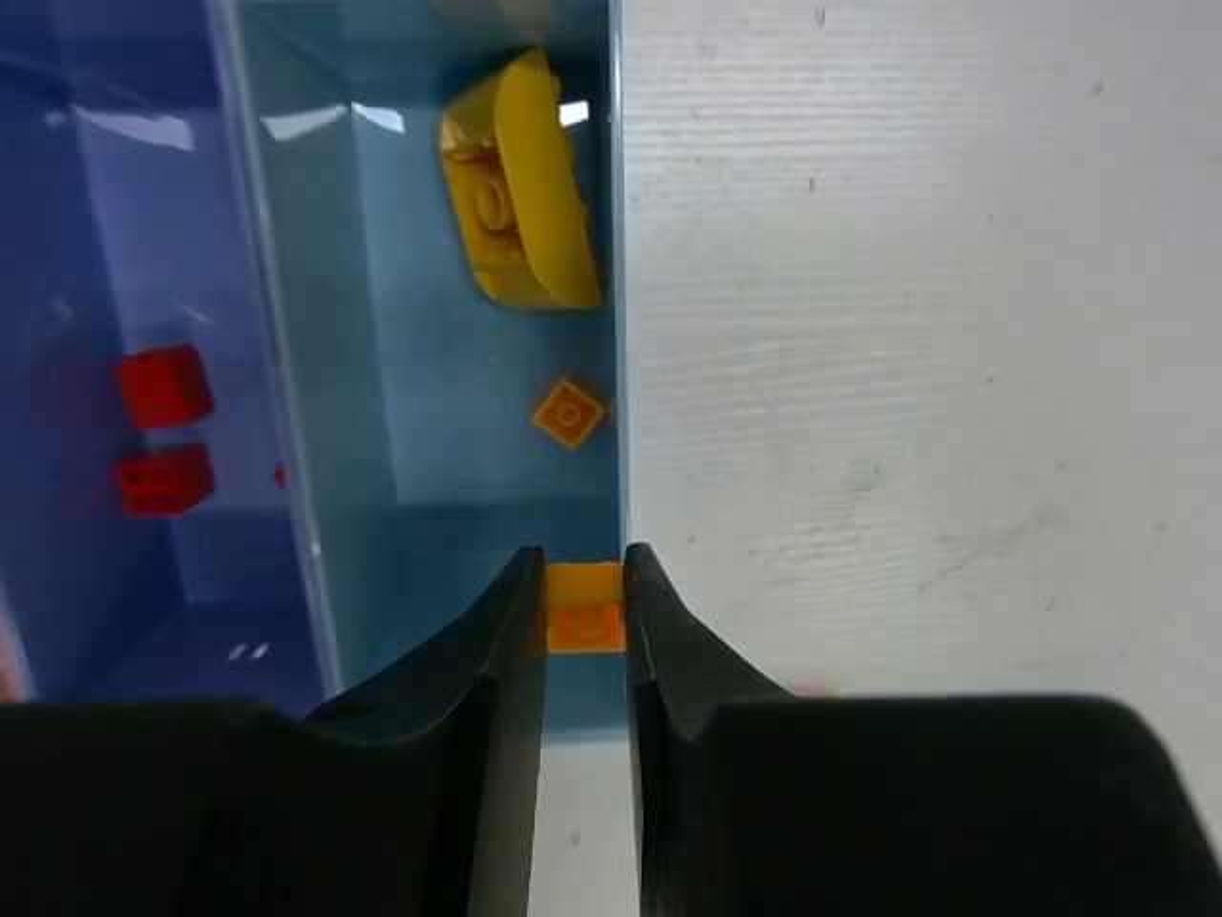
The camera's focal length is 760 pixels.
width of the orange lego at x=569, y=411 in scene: 1.7 centimeters
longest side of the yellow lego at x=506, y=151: 5.6 centimeters
